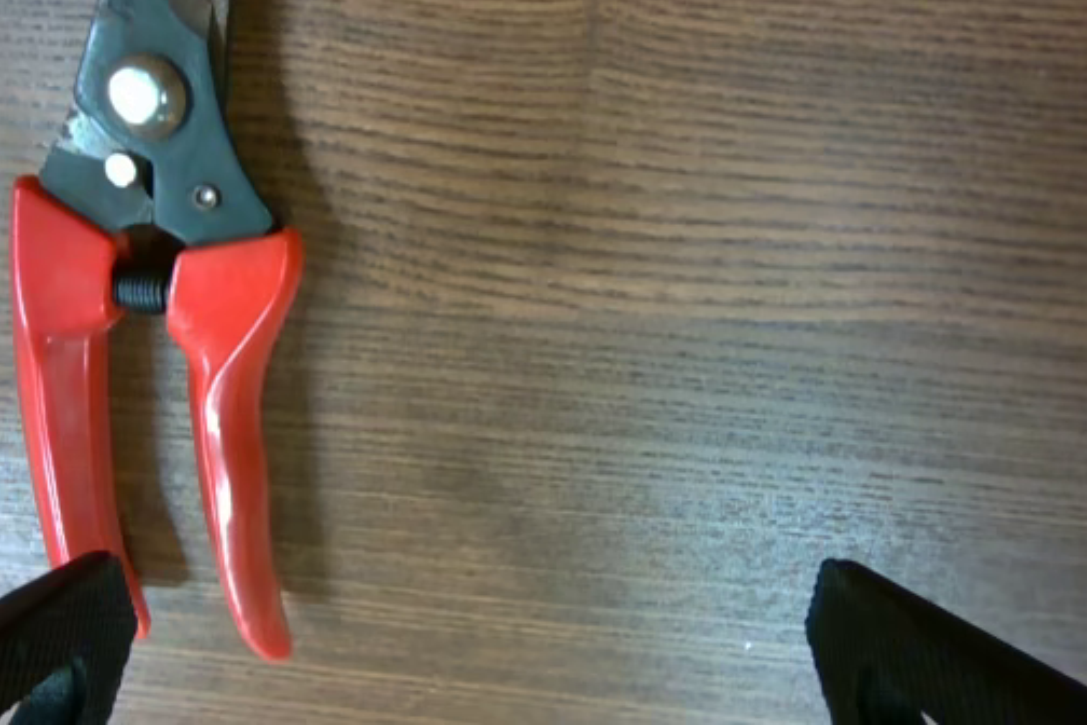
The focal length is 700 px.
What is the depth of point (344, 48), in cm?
12.4
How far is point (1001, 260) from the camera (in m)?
0.136
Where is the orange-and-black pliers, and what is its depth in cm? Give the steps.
Position in the image: (141, 167)
Endpoints: (14, 303), (290, 303)
Span in pixels = 290 − 14 = 276 px
Actual span ≈ 4.8 cm
Distance = focal length × actual span / span in pixels = 700 × 4.8 / 276 = 12.2 cm
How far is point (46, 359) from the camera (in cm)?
12.5
